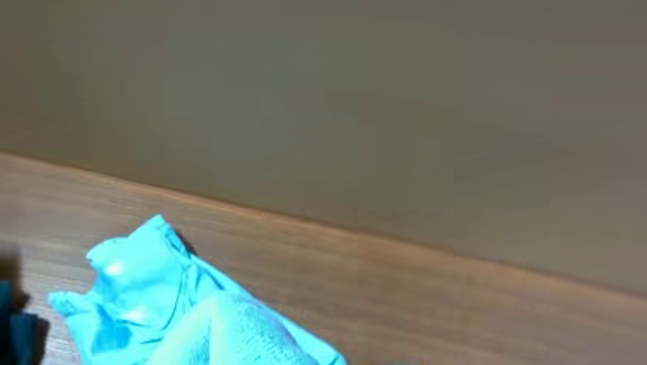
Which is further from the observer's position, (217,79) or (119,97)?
(119,97)

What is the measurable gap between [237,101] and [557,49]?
0.227 m

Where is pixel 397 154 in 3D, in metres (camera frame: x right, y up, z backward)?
(0.060, 0.023, -0.420)

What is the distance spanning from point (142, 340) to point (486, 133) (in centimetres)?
34.5

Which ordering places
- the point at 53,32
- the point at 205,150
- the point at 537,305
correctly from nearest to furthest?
the point at 53,32 < the point at 205,150 < the point at 537,305

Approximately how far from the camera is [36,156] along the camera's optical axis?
1.725 ft

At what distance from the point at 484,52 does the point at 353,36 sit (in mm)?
82

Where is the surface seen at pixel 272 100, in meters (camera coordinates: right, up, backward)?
(-0.042, 0.065, -0.390)

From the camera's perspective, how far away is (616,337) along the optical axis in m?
0.508

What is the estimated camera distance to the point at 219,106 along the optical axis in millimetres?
405

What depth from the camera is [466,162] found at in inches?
16.26

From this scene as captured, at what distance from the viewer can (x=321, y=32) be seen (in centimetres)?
32.7

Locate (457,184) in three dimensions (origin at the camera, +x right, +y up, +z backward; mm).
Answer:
(114, -2, -440)

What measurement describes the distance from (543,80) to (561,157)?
8.3 centimetres

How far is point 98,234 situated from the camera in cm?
49.3

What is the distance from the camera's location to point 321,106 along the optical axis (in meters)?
0.386

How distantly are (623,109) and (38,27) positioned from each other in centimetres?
42.5

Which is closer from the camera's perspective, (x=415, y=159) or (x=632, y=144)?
(x=632, y=144)

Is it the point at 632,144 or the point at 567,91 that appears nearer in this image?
the point at 567,91

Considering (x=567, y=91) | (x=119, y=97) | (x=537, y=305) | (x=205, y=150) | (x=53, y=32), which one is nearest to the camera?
(x=567, y=91)

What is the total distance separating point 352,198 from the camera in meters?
0.487

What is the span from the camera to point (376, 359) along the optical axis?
46.2 centimetres

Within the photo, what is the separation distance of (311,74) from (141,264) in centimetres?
24.0
